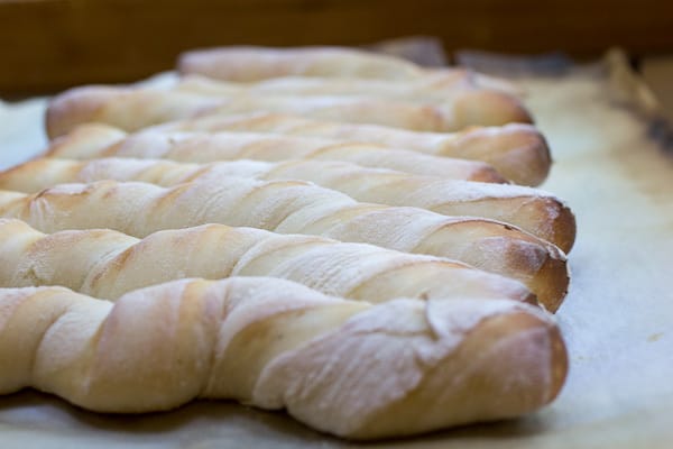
Prompt: Actual length of the baked bread loaf at [396, 190], please. Use cm.
Response: 24.0

